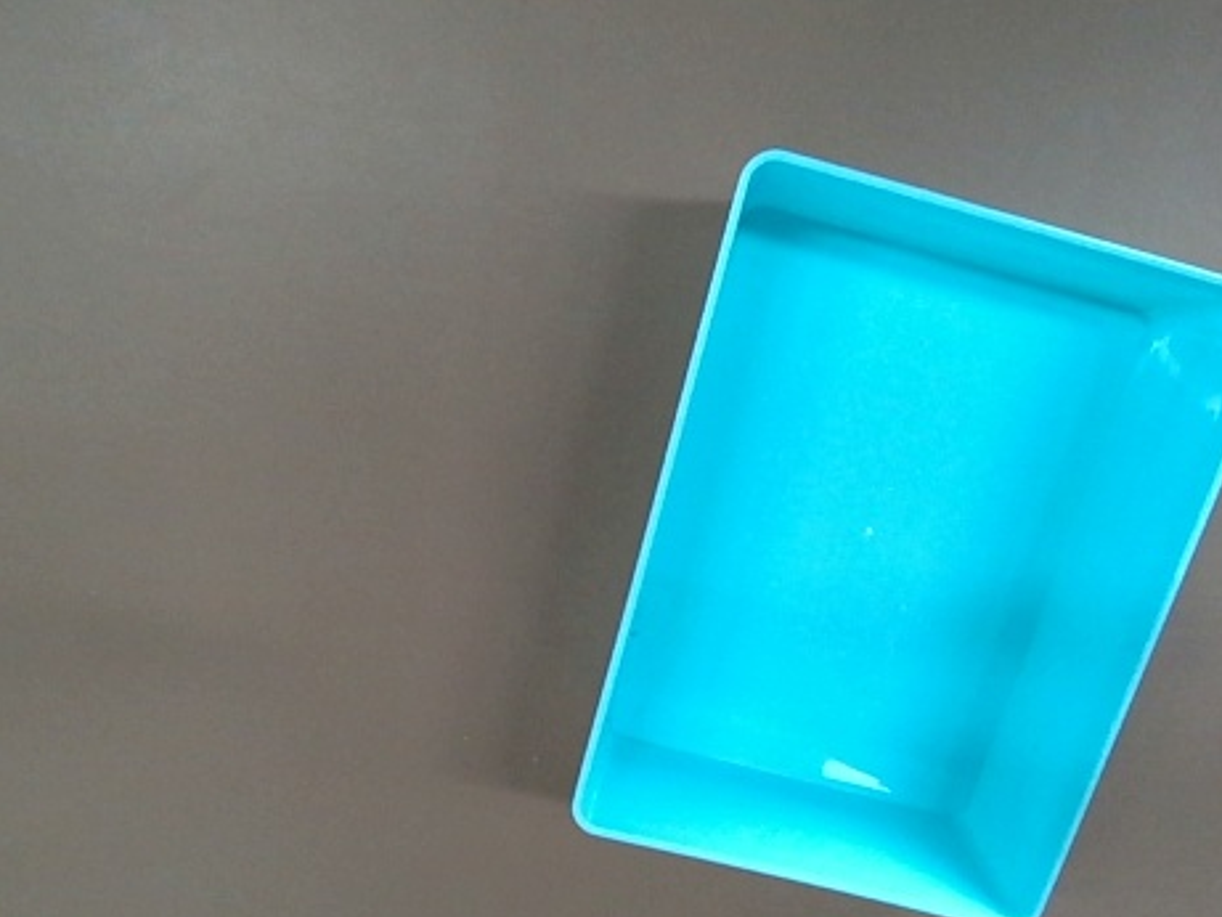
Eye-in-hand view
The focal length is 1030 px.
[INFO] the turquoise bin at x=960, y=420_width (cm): 25.2
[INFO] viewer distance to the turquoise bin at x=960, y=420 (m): 0.539
